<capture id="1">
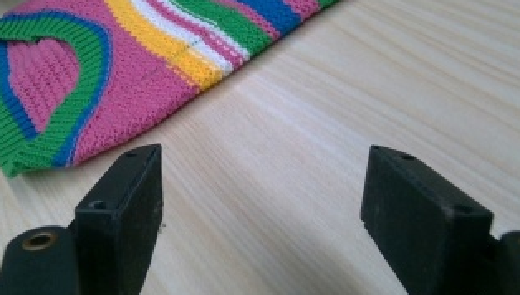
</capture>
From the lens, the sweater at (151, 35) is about 20.0 cm away.
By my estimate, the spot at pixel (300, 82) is 17.7 cm from the camera.
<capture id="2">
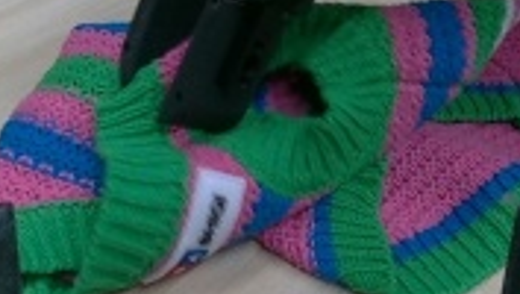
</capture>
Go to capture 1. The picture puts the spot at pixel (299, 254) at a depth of 13.7 cm.
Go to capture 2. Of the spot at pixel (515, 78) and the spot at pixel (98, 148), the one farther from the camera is the spot at pixel (515, 78).
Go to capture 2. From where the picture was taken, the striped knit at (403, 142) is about 22.3 cm away.
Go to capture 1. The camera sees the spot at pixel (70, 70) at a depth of 20.3 cm.
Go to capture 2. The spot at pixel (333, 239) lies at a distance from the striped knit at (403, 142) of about 4.9 cm.
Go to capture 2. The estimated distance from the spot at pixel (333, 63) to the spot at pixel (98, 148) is 7.4 cm.
